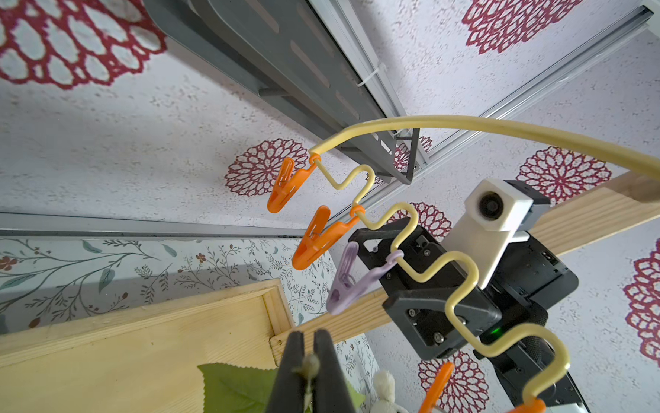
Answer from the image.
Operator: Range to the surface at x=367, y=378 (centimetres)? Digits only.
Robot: 68.6
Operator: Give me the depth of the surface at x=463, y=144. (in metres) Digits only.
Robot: 0.734
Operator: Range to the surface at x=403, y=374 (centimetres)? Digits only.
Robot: 76.4
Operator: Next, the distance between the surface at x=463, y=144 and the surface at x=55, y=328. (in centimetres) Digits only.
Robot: 86.5
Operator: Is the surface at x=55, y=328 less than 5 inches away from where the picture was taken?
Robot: no
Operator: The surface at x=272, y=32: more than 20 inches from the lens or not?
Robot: no
